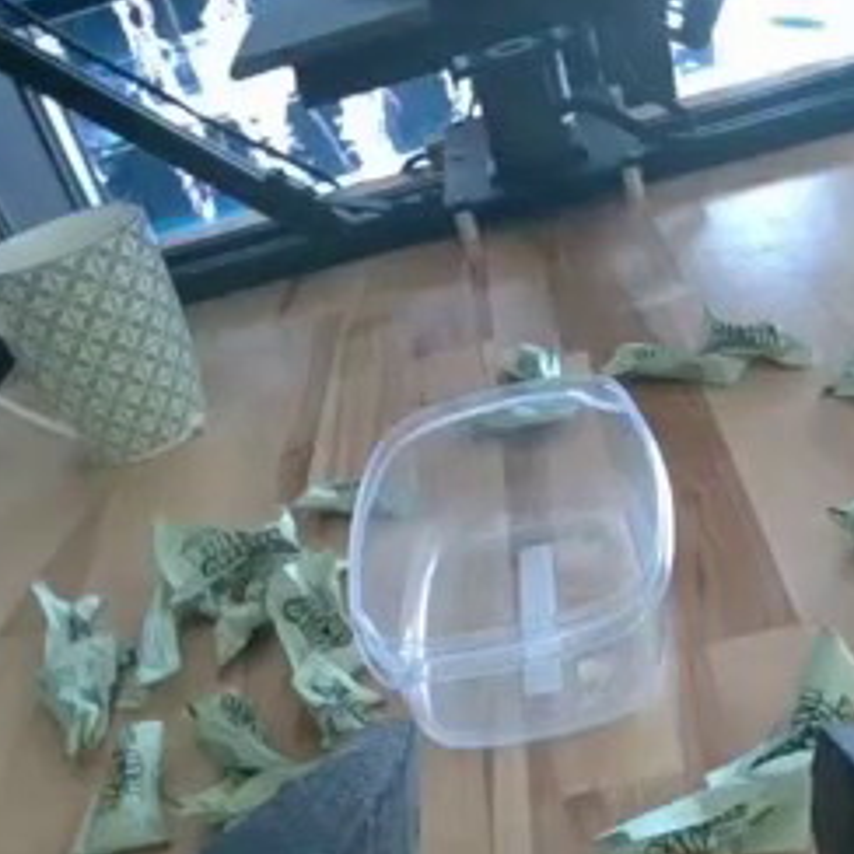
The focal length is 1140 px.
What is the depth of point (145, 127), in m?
0.683
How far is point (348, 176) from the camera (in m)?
0.756
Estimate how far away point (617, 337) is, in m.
0.533
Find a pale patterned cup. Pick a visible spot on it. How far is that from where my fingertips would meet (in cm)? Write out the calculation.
Where the fingertips would meet: pixel (623, 765), depth ≈ 10.9 cm
Pale patterned cup: pixel (78, 306), depth ≈ 49.7 cm
Forward = object depth - fingertip depth = 49.7 - 10.9 = 38.8 cm
Right of the fingertips ≈ -20.2 cm
Down from the fingertips ≈ -13.5 cm
Distance = √(forward² + right² + down²) = √(38.8² + (-20.2)² + (-13.5)²) = 45.8 cm
